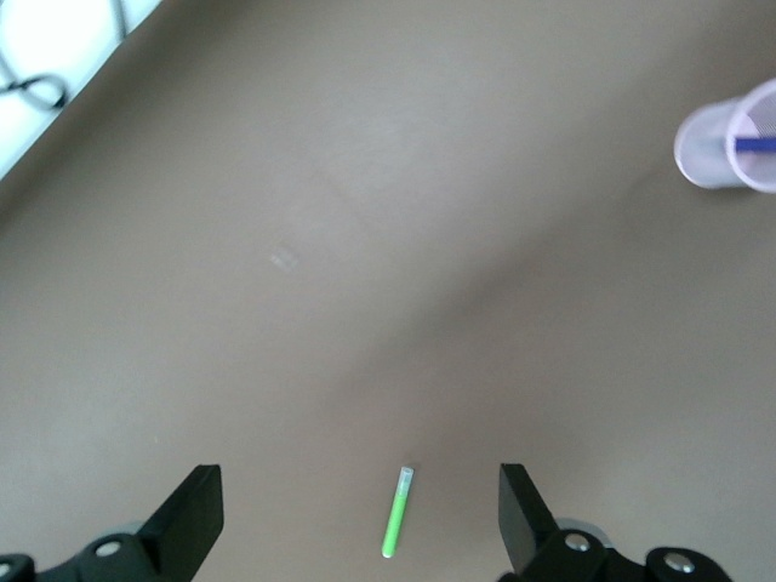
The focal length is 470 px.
gripper line-up move for the cup located at <730, 143>:
right by 31.2cm; up by 17.6cm
remaining stroke from fingertips to the cup located at <730, 143>:
26.8cm
